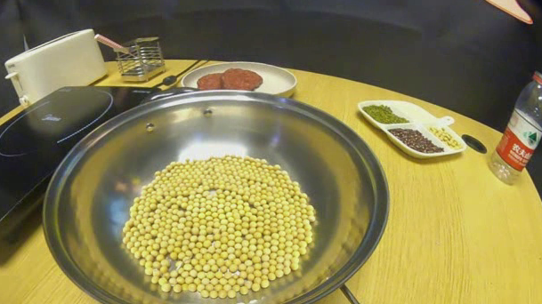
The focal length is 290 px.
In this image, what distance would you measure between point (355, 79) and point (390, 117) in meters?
0.25

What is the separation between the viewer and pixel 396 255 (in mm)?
236

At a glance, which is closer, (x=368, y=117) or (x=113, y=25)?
(x=368, y=117)

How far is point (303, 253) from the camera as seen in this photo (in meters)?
0.21

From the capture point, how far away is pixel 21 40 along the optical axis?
641mm

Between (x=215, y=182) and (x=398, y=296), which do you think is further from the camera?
(x=215, y=182)

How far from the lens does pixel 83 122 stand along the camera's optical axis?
0.32m

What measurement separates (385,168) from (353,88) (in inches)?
12.08

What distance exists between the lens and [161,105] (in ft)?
0.96

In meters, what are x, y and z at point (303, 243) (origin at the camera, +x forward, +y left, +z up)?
(0.222, -0.029, -0.082)

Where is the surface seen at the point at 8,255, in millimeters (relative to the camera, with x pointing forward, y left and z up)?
(177, 259, -103)

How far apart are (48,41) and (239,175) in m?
0.91

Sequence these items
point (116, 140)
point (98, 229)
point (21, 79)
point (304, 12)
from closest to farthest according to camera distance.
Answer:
point (98, 229)
point (116, 140)
point (21, 79)
point (304, 12)

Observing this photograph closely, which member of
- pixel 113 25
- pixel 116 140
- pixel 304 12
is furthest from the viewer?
pixel 113 25

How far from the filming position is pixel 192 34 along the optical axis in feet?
2.36

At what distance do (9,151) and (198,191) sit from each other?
271 mm

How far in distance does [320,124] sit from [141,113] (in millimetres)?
183

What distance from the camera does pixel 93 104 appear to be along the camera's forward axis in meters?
0.37

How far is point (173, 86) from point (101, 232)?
1.378 ft

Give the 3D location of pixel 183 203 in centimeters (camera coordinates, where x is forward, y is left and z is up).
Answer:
(24.9, 8.0, -5.2)

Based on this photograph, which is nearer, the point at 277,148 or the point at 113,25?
the point at 277,148

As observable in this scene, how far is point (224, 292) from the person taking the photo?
181 mm

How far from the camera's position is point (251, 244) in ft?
0.72
